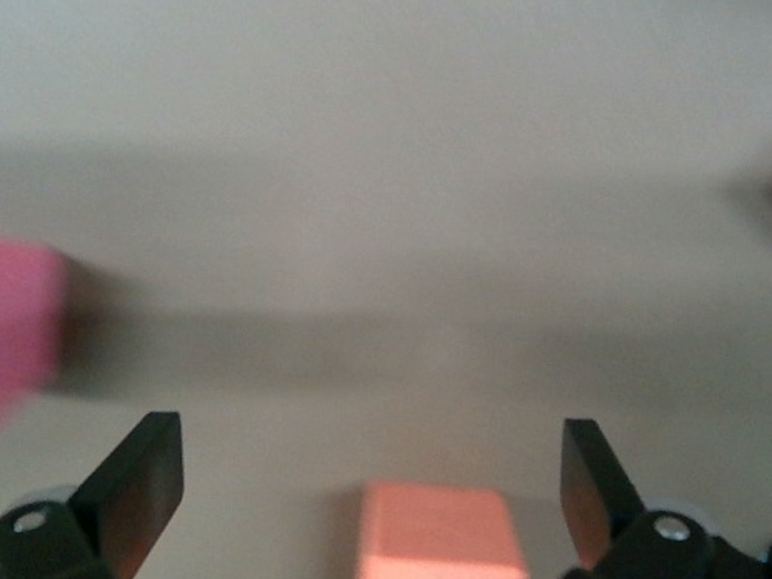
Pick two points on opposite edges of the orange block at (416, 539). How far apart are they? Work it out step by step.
Physical size ≈ 6.5 cm
Edge pixels: (360, 539), (516, 539)
Size in the image = 516 − 360 = 156 px
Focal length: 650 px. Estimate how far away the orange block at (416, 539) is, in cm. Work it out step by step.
Distance = focal length × physical size ÷ size in the image = 650 × 6.5 ÷ 156 = 27.1 cm
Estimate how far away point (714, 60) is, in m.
0.267
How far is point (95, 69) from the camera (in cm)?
25.7
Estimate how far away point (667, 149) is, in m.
0.274
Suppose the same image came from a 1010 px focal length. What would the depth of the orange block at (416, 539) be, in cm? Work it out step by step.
Distance = focal length × physical size ÷ size in the image = 1010 × 6.5 ÷ 156 = 42.1 cm
